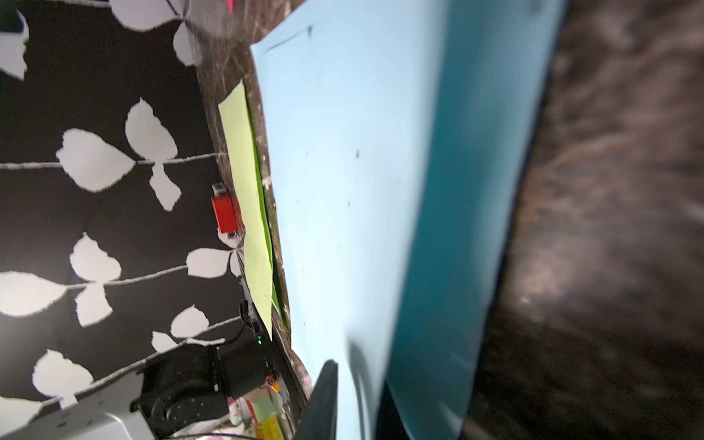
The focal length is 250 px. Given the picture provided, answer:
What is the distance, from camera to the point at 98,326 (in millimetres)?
508

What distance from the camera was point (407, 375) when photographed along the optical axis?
0.263ft

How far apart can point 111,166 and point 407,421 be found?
0.62 metres

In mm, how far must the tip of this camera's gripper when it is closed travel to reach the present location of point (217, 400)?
298

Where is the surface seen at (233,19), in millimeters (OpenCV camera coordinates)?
(-74, -124, 159)

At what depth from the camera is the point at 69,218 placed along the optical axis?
1.471ft

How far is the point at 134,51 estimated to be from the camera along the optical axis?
17.32 inches

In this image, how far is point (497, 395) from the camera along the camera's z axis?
5.3 centimetres

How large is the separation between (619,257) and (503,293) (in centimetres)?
1.8

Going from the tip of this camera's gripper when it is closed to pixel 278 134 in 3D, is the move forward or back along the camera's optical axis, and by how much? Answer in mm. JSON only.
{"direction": "forward", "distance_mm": 35}

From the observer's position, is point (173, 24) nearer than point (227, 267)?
Yes

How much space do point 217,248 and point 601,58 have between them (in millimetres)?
661

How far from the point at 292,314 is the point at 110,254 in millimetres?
509

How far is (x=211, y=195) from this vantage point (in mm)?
557

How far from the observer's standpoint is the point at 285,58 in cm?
10.1

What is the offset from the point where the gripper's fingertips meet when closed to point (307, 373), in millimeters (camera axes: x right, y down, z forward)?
(-37, 72, 125)

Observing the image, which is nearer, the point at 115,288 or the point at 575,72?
the point at 575,72

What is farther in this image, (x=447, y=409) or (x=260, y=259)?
(x=260, y=259)

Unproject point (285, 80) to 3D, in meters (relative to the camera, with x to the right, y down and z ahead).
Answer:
(-0.027, -0.058, 0.106)

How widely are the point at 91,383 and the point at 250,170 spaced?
66.3 cm

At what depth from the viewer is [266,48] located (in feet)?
0.39

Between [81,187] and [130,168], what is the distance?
8.0cm

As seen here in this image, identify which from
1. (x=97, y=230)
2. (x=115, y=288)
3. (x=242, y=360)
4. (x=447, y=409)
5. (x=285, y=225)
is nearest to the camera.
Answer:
(x=447, y=409)

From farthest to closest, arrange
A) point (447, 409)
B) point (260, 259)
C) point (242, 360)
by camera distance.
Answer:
1. point (242, 360)
2. point (260, 259)
3. point (447, 409)

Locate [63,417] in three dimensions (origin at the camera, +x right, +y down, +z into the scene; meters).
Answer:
(-0.300, 0.188, 0.259)

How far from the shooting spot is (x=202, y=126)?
1.695 feet

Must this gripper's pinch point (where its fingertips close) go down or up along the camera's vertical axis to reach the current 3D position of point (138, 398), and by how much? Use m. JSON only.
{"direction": "down", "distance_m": 0.129}
